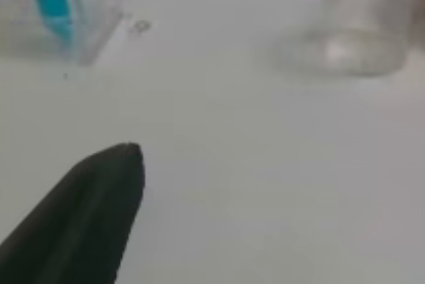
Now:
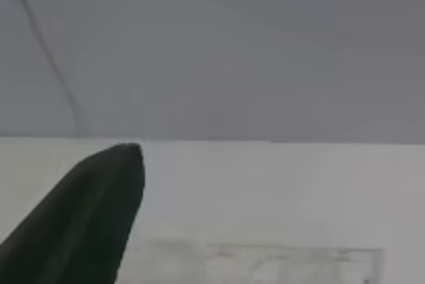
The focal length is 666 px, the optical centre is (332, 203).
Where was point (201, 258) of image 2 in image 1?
hidden
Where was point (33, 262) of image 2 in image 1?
on the gripper
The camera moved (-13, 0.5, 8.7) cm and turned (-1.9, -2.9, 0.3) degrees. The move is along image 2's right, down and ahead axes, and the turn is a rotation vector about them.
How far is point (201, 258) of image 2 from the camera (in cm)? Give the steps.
Same point in image 1: hidden, so can't triangulate
Estimated depth ~ 48.9 cm
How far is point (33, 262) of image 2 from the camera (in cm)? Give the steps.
Same point in image 1: it moves with the camera, so can't triangulate
Estimated depth ~ 8.7 cm
